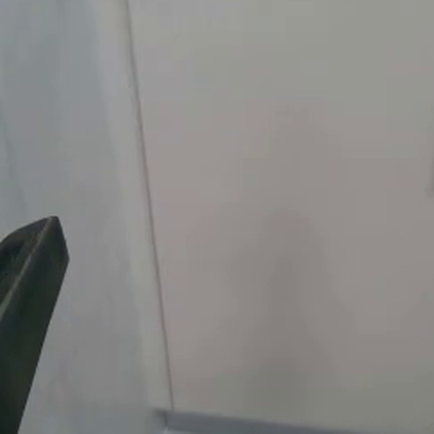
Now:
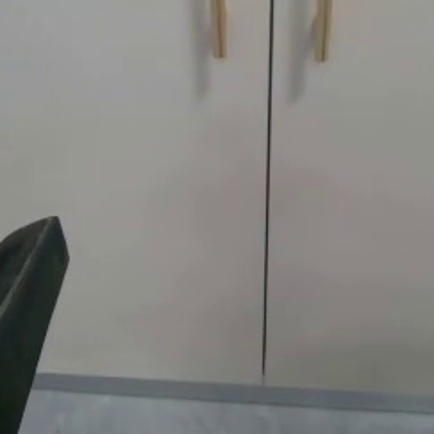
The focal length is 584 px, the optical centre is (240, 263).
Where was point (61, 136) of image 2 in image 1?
[313, 218]
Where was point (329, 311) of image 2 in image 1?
out of view
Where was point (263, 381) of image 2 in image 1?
out of view
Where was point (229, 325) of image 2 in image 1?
[417, 383]
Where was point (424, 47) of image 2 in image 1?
out of view
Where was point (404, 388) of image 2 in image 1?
out of view
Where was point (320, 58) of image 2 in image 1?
out of view
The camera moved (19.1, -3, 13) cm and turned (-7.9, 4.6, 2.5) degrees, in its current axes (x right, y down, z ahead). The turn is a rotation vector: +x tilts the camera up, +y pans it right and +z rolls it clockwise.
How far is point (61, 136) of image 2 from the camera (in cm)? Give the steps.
Same point in image 1: (313, 218)
Lens distortion: small
Corrected for the turn = (313, 218) rotated by (7.9, -4.6, -2.5) degrees = (263, 134)
Shift in x = 263 - 61 = 202 px
Pixels from centre = 263 - 240 = 23 px
Depth = (focal length · move right - pixels from centre · move ahead) / shift = (584 · 19.1 - 23 · 13) / 202 = (11154.4 - 299) / 202 = 10855.4 / 202 = 53.7 cm
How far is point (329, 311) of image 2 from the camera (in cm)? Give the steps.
Same point in image 1: out of view, so can't triangulate
Estimated depth ≈ 65.2 cm
